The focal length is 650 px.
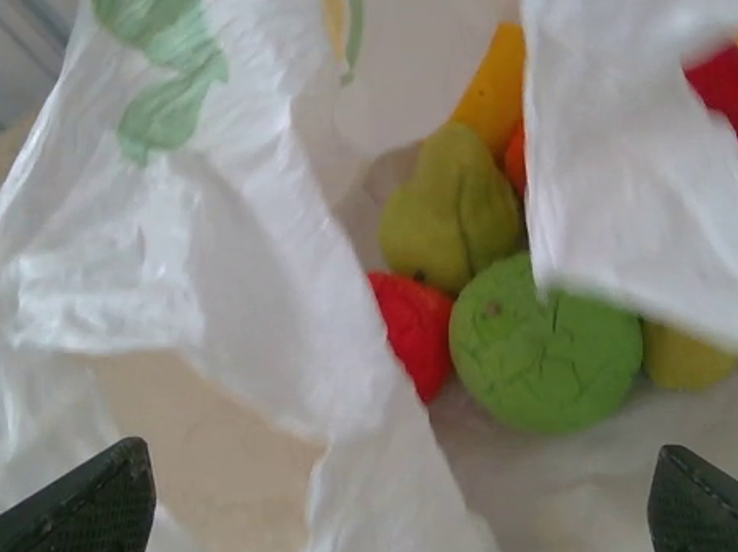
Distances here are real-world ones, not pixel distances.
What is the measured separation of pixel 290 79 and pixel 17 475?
121 millimetres

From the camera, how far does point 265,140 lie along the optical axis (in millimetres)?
139

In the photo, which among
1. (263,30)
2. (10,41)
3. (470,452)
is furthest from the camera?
(10,41)

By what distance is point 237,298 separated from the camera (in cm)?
14.5

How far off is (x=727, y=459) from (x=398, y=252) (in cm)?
15.3

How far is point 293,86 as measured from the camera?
0.135m

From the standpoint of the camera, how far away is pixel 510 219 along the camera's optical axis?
28.3 centimetres

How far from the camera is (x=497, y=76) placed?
30.0cm

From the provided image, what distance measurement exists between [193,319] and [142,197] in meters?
0.034

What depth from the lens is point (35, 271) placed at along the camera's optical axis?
15.7 cm

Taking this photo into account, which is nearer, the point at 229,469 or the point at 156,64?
the point at 156,64

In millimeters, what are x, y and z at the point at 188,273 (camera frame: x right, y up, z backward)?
(-40, 1, -144)

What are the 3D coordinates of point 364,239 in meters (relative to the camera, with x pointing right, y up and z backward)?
(-0.002, 0.020, -0.356)

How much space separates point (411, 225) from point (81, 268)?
0.157m

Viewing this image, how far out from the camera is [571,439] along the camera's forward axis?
262 mm

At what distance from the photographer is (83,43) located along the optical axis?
0.143m

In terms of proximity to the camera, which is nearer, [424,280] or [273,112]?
[273,112]

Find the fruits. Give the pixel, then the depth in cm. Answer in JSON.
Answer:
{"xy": [541, 358], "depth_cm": 22.6}
